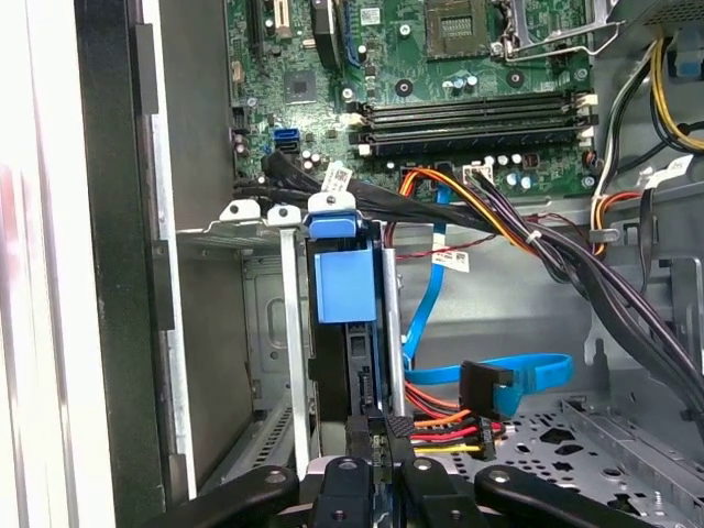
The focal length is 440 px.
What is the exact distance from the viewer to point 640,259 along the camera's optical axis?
0.226 m

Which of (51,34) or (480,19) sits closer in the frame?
(480,19)

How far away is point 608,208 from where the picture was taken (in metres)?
0.270

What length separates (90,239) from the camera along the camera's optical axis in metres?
0.148

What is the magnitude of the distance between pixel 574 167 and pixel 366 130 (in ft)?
0.467

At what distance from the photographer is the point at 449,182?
25.2cm

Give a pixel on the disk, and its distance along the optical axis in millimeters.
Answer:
(350,330), 166 millimeters

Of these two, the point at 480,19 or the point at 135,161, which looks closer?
the point at 135,161

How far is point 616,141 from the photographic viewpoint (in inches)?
11.32

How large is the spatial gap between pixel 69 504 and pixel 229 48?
1.185ft

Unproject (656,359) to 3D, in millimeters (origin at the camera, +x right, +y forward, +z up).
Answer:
(132, 185, -39)

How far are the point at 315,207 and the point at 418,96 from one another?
178 mm

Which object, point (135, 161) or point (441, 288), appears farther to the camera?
point (441, 288)

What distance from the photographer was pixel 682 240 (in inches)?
8.45

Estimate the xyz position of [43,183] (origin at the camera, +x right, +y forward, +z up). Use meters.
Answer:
(-0.234, 0.331, 0.066)

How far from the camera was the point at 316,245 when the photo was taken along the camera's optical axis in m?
0.162

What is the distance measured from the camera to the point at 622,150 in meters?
0.296

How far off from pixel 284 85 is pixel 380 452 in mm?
251
